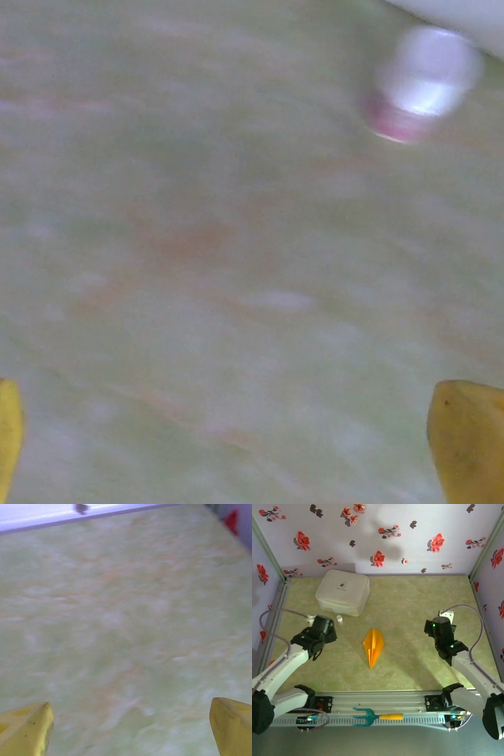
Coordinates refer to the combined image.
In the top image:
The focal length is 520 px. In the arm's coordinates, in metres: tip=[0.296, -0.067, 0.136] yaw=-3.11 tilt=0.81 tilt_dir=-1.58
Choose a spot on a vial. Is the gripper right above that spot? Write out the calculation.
Vial: pixel (426, 84)
Where the gripper would land: (214, 372)
Offset right in the image ≈ 0.079 m
Offset up in the image ≈ 0.107 m
Image right, in the arm's axes = (cos(yaw), sin(yaw)) = (cos(-3.11), sin(-3.11)) = (-1.000, -0.032)
Image up, in the arm's axes = (-sin(yaw), cos(yaw)) = (0.032, -1.000)
Move = offset right × image right + offset up × image up = 0.079 × (-1.000, -0.032) + 0.107 × (0.032, -1.000) = (-0.076, -0.110) m
Target = tip + move = (0.296, -0.067) + (-0.076, -0.110) = (0.220, -0.177) m
Distance to move = √((-0.076)² + (-0.110)²) = 0.134 m
Lined up (within 0.02 m)? 0.134 ≥ 0.02, so no
